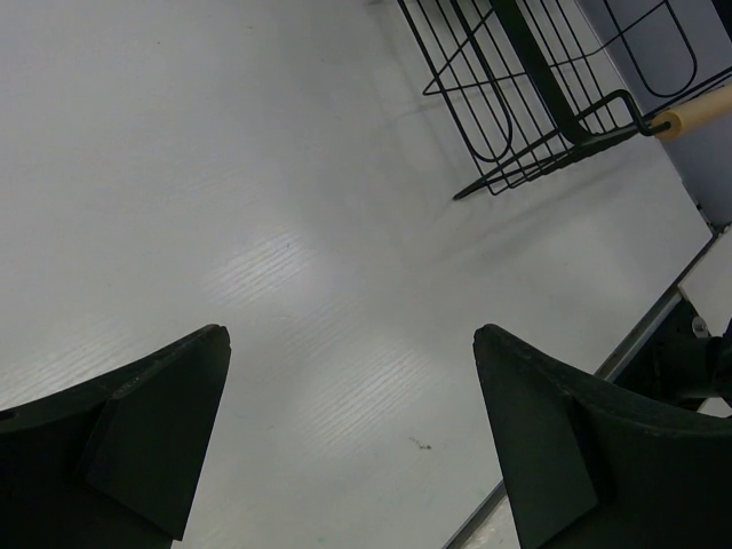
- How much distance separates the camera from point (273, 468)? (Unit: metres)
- 0.314 m, roughly.
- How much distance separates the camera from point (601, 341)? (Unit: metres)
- 0.476 m, roughly.
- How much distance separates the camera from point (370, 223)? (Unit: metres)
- 0.389 m, roughly.
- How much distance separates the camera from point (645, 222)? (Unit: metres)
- 0.553 m, roughly.
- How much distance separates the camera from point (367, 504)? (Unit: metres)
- 0.335 m, roughly.
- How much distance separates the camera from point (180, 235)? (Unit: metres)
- 0.320 m, roughly.
